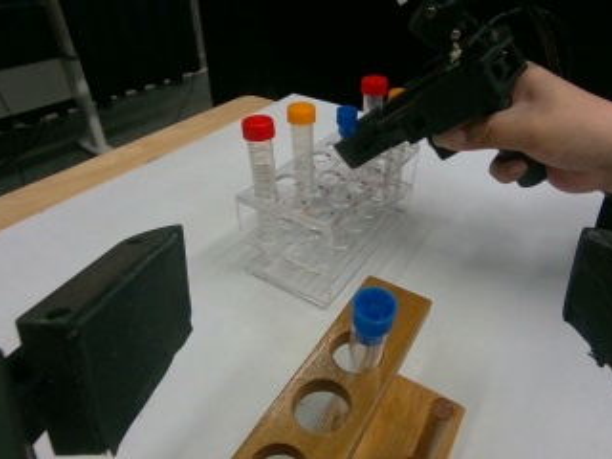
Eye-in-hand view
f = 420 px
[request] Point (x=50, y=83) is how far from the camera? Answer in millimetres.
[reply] 1636 mm.
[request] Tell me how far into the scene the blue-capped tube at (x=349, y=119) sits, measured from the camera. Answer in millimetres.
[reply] 309 mm.
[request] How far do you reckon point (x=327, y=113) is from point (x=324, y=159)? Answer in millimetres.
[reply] 268 mm.
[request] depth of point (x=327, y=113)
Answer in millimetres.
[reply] 598 mm.
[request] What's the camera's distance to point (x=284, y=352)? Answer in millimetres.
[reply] 280 mm.
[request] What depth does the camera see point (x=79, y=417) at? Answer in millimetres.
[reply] 64 mm.
